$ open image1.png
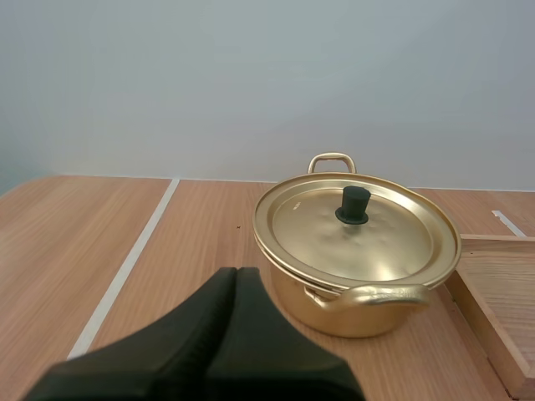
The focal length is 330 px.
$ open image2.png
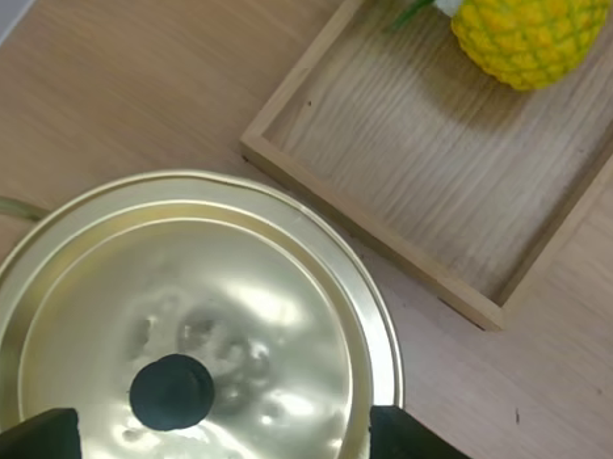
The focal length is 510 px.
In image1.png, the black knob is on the right.
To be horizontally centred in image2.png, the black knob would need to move right.
